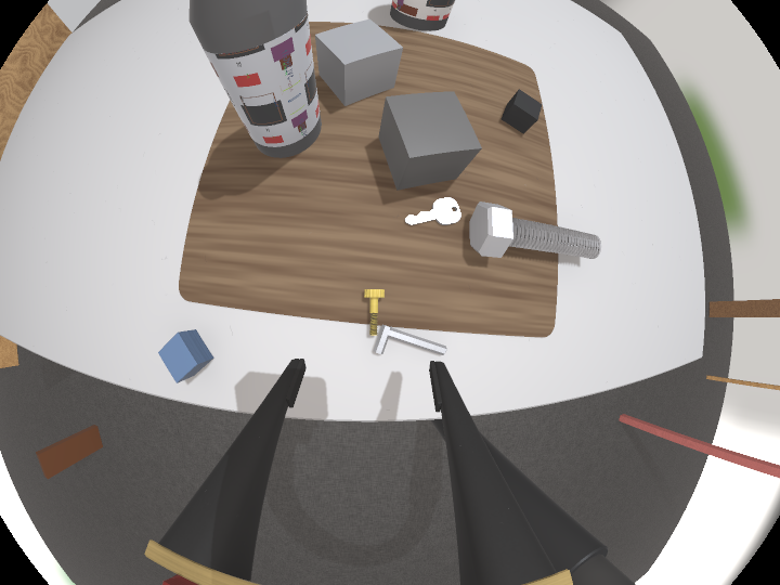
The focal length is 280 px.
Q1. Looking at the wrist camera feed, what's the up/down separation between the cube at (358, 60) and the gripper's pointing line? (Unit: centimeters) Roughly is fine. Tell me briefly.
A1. Should be 15 centimetres up.

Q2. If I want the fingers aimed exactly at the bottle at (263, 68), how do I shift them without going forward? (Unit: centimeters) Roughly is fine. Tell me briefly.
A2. 4 centimetres left and 13 centimetres up.

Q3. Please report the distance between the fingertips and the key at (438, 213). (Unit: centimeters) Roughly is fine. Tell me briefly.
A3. About 11 centimetres straight-line.

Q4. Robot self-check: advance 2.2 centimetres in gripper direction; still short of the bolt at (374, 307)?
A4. yes

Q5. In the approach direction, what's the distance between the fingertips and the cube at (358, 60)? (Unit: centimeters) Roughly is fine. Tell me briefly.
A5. Something like 9 centimetres.

